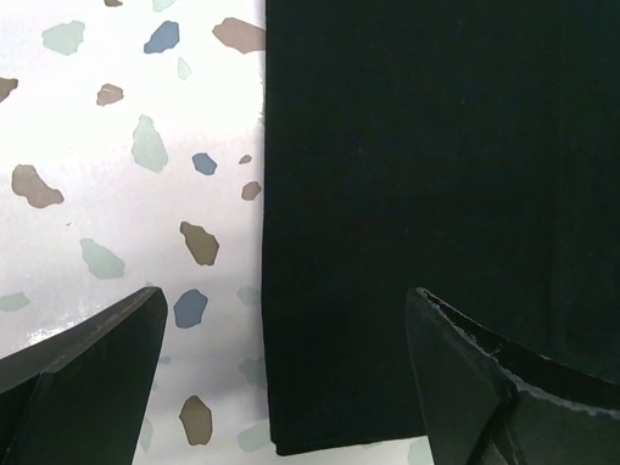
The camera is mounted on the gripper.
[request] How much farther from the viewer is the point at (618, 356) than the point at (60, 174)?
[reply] 5.0 centimetres
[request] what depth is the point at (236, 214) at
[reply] 18.6 centimetres
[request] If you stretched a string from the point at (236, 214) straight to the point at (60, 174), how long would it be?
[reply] 6.6 centimetres
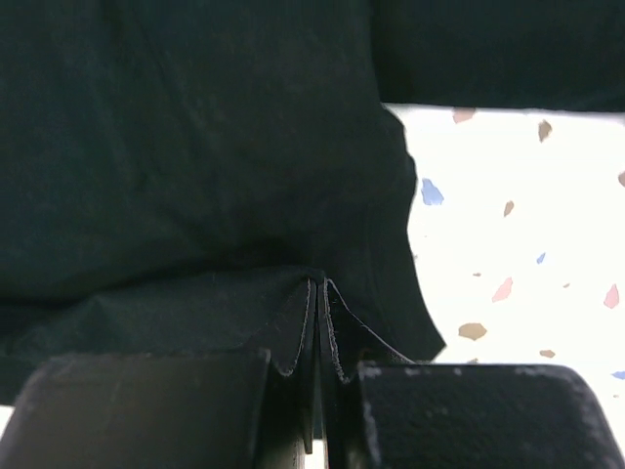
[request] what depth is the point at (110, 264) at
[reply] 23.7 centimetres
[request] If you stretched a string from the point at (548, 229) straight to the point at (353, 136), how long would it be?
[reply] 14.1 centimetres
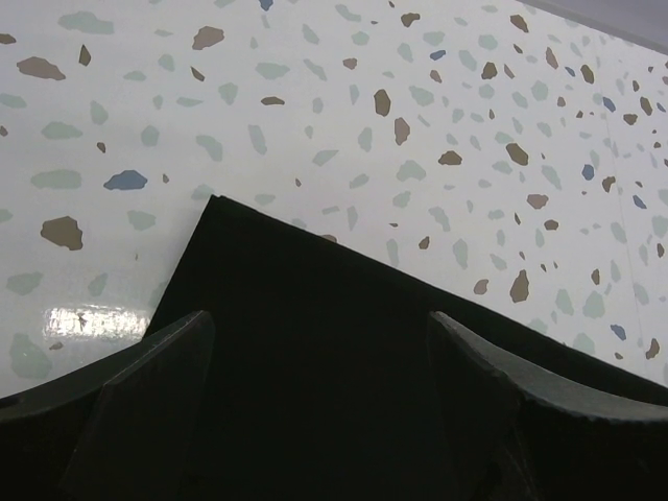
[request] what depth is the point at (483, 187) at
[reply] 28.5 centimetres
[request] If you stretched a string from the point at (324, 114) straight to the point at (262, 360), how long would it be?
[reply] 15.4 centimetres
